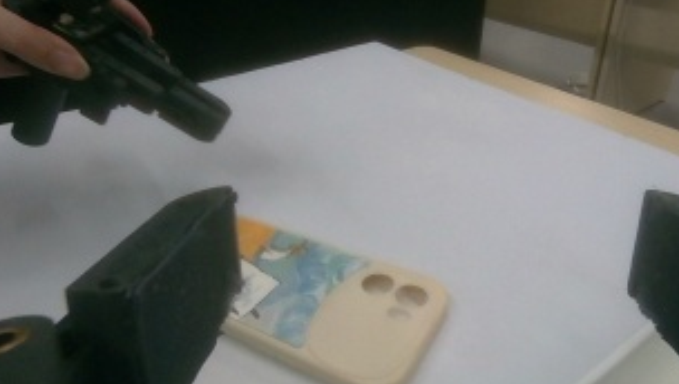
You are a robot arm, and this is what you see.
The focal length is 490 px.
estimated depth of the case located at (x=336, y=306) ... 27.3 centimetres
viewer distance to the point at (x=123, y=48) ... 33.9 centimetres
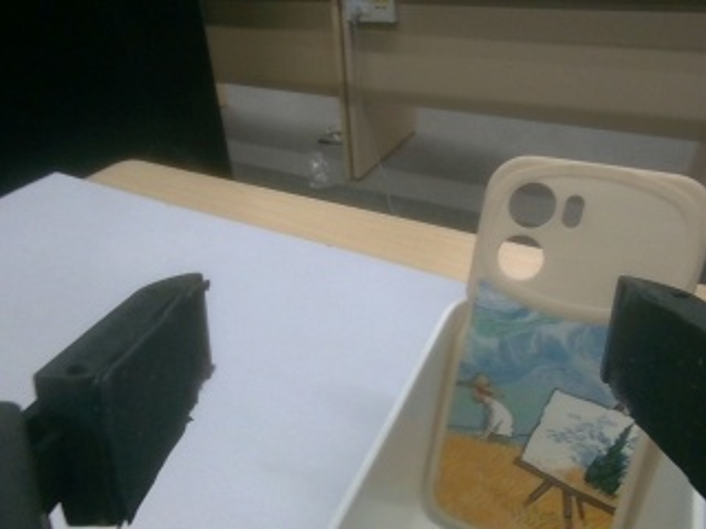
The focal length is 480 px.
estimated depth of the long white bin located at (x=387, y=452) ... 16.7 centimetres
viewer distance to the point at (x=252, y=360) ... 33.0 centimetres
